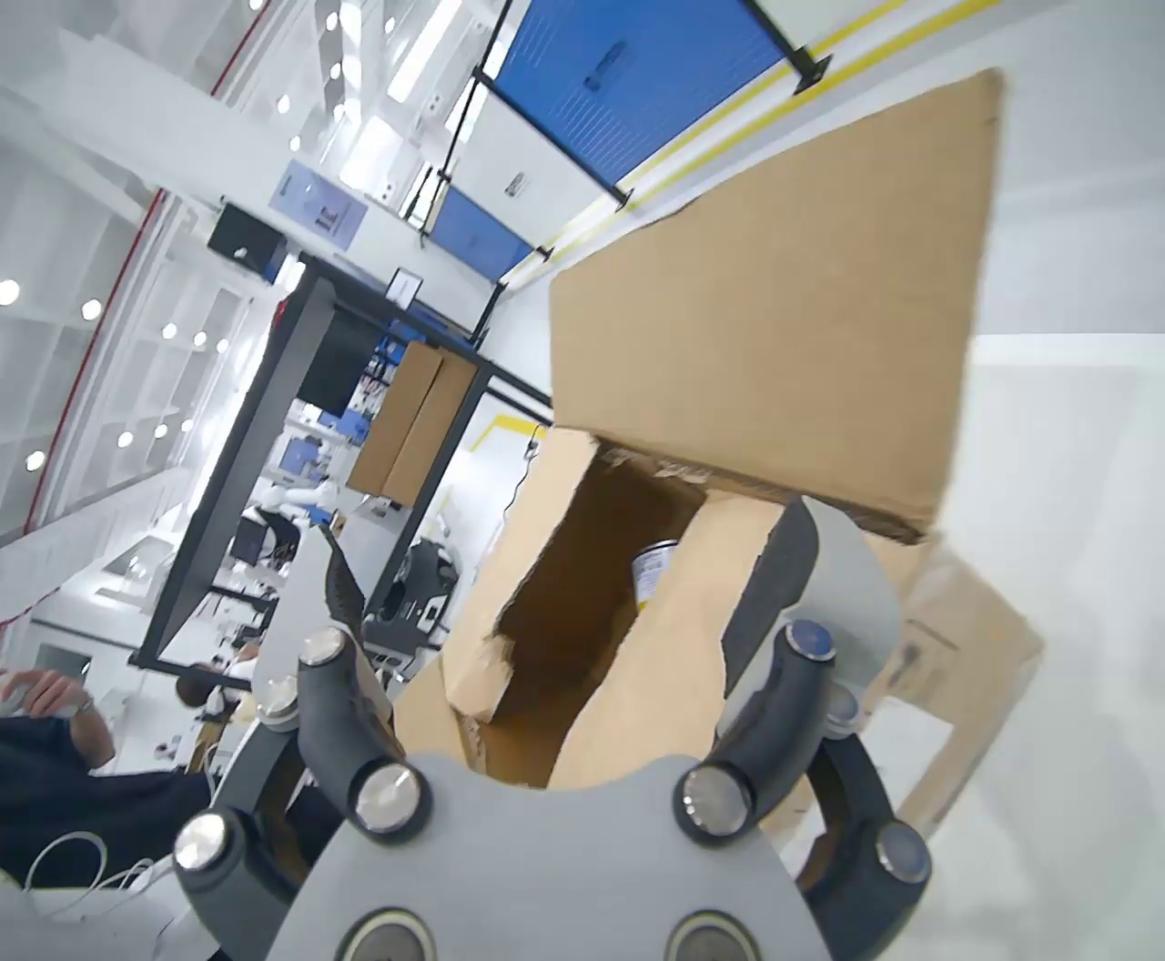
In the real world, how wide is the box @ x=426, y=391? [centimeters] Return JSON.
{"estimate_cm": 11.9}

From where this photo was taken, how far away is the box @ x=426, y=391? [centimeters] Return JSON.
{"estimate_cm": 78.4}

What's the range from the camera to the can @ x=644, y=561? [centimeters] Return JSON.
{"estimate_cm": 33.1}

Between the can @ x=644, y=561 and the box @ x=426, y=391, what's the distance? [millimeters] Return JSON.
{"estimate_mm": 592}

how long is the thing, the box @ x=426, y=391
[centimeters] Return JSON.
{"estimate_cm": 28.4}

